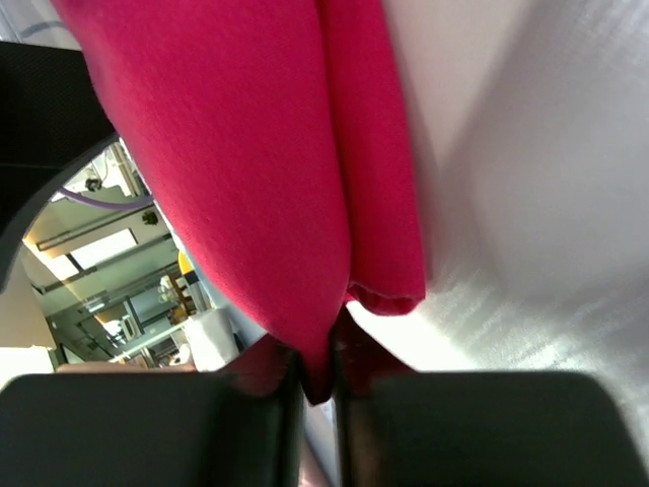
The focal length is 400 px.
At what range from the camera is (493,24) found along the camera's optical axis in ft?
0.243

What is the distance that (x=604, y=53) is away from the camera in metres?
0.061

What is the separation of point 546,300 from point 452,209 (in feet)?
0.104

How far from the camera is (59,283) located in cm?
441.2

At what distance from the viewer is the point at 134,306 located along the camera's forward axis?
475.8cm

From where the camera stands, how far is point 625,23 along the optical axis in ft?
0.190

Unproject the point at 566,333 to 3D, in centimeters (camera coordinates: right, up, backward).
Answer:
(5.7, -2.1, -9.2)

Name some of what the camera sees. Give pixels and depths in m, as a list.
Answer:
- t-shirt [234,152]: 0.087 m

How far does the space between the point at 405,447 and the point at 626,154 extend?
0.060 meters

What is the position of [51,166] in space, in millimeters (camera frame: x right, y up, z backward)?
(-108, 31, -156)

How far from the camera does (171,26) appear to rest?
0.263 ft

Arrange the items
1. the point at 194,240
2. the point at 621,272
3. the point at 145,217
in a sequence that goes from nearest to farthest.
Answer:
the point at 621,272
the point at 194,240
the point at 145,217

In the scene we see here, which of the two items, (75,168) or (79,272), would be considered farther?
(79,272)

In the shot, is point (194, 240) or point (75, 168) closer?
point (194, 240)

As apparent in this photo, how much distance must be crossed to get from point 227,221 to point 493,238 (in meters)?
0.065

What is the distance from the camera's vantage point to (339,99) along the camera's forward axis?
9.8 cm

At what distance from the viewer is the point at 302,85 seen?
0.289 ft

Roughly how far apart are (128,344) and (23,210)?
5.096 m
